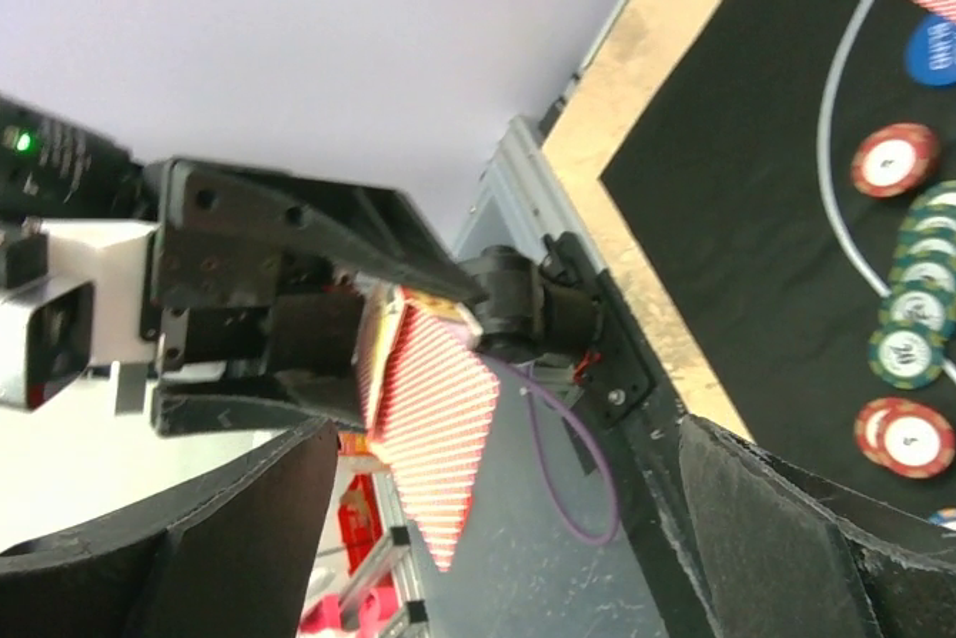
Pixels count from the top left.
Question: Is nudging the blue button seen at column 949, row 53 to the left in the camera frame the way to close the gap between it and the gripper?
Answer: yes

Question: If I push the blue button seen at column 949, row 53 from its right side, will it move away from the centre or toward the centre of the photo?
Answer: toward the centre

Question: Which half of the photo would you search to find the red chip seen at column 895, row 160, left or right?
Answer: right

